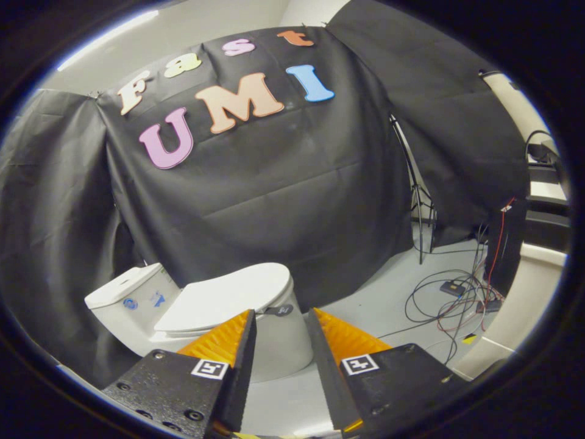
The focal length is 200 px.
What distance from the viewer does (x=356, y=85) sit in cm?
69.3

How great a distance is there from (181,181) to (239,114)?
1.330ft

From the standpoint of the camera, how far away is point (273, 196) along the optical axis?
0.769 m

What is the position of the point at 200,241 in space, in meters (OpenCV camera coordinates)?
(-0.390, 0.108, 0.770)

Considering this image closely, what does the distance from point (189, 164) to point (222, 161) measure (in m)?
0.148

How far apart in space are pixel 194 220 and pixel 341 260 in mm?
681

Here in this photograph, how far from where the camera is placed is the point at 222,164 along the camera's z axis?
2.393ft

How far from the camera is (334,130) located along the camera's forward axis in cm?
74.4

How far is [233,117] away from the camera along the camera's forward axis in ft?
2.288

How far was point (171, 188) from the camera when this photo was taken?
0.707 meters

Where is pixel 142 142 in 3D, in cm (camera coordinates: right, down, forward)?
(-72.1, -44.0, 66.9)

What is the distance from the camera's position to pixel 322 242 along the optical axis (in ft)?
2.728

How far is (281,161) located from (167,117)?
2.039 feet

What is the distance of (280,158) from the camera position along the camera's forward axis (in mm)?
754

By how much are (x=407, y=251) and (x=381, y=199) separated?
1.607 ft

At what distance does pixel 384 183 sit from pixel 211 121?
861mm

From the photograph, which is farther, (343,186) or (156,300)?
(343,186)

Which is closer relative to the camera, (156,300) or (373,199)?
(156,300)

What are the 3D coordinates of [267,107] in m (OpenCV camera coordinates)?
(-0.097, -0.541, 0.693)

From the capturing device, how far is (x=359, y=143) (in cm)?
75.9
